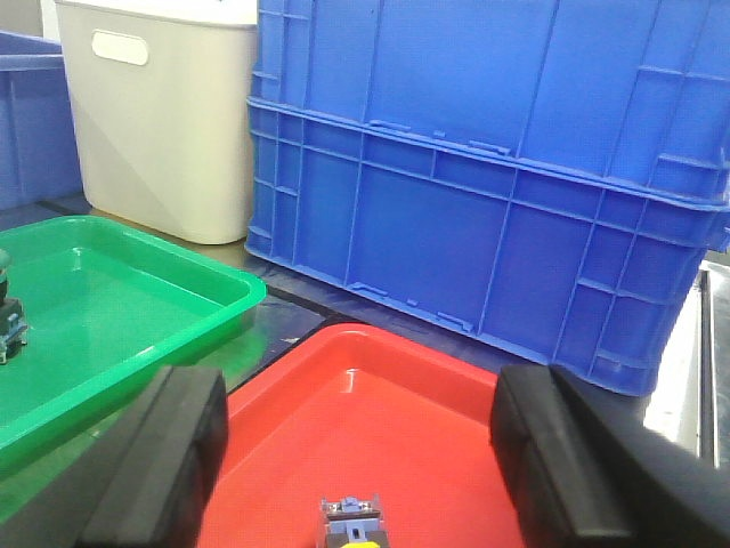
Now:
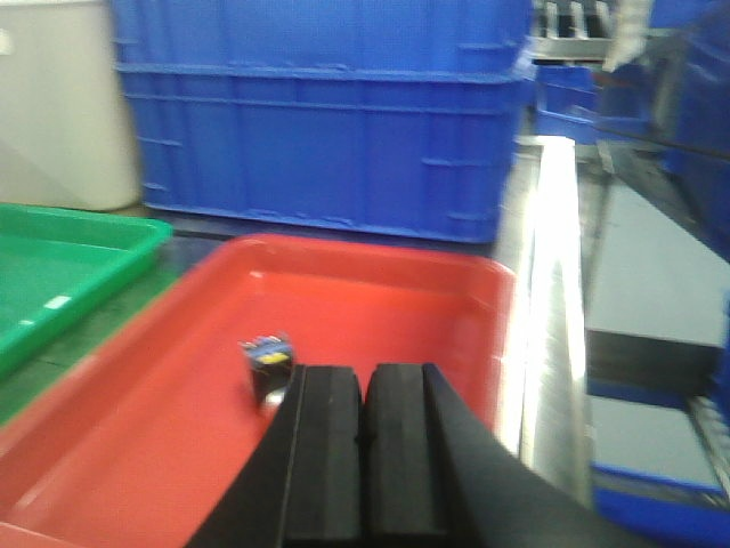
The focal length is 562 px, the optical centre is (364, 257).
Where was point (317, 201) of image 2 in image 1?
[433, 290]
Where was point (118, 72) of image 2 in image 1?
[248, 105]
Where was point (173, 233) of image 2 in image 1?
[267, 291]
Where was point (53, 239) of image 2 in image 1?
[141, 269]
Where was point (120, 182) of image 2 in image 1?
[225, 218]
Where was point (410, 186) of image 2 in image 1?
[551, 302]
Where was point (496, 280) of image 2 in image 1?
hidden
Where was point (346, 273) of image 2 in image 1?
[456, 400]
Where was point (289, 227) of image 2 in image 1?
[393, 311]
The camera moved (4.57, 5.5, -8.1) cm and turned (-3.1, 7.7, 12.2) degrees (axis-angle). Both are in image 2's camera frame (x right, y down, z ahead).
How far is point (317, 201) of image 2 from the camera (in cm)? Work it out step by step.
In image 1: (433, 290)
Lens distortion: small
Corrected for the turn = (433, 290) rotated by (3.1, -7.7, -12.2) degrees = (360, 252)
Shift in y = 252 - 201 = 51 px
Pixels from centre = 252 - 257 = -5 px
Depth = (focal length · move down - pixels from centre · move ahead) / shift = (562 · 5.5 - (-5) · (-8.1)) / 51 = (3091 - 40.5) / 51 = 3050.5 / 51 = 59.8 cm
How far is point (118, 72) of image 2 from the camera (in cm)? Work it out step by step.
In image 1: (248, 105)
Lens distortion: small
Corrected for the turn = (248, 105) rotated by (3.1, -7.7, -12.2) degrees = (129, 103)
Shift in y = 103 - 72 = 31 px
Pixels from centre = 103 - 257 = -154 px
Depth = (focal length · move down - pixels from centre · move ahead) / shift = (562 · 5.5 - (-154) · (-8.1)) / 31 = (3091 - 1247.4) / 31 = 1843.6 / 31 = 59.5 cm
